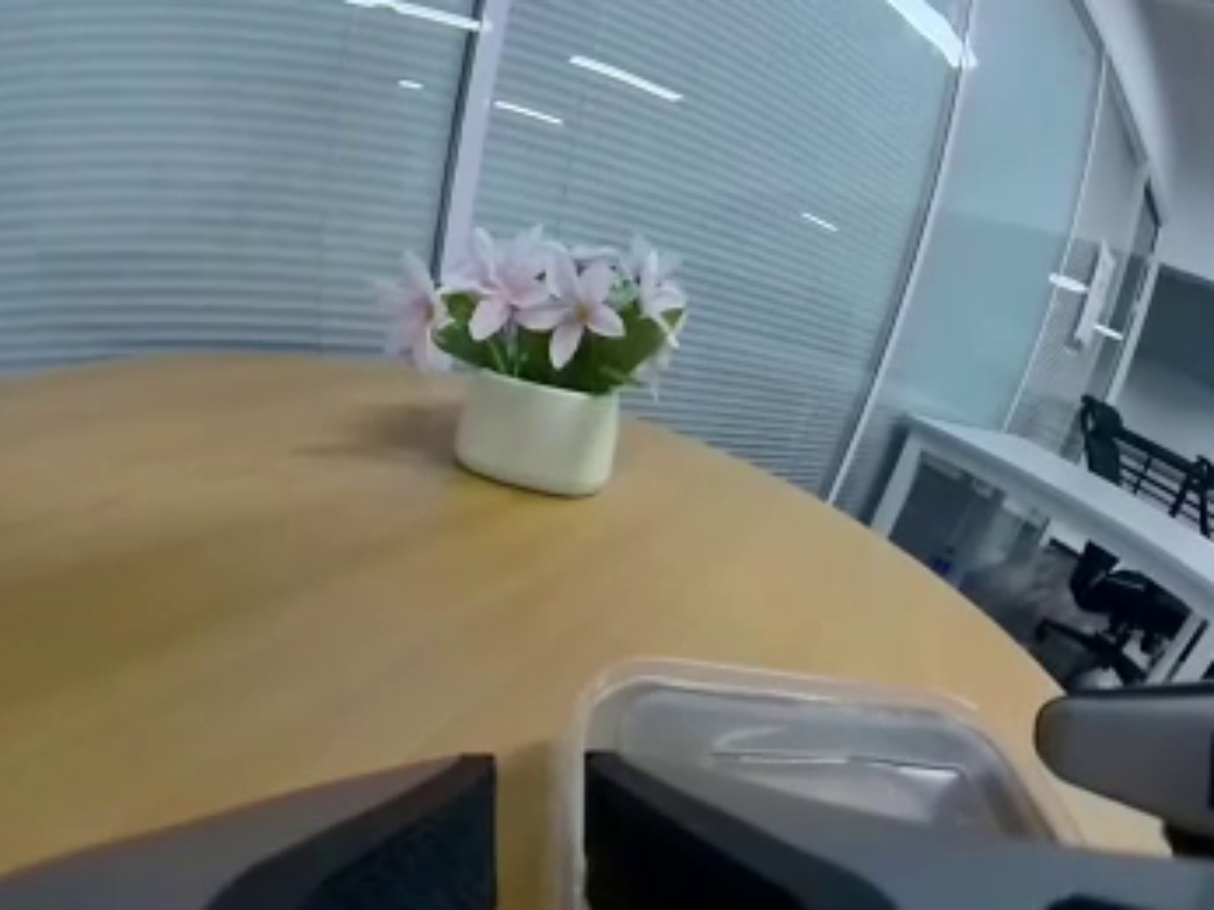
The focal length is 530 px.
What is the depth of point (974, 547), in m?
2.093
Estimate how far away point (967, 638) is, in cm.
30.6
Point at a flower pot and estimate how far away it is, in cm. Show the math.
Position in the image: (526, 435)
Edges: (460, 421), (614, 451)
Size in pixels = √((614 − 460)² + (451 − 421)²) = 157 px
True size ≈ 11.6 cm
Depth = focal length × true size ÷ size in pixels = 530 × 11.6 ÷ 157 = 39.2 cm
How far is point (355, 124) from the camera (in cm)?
54.8
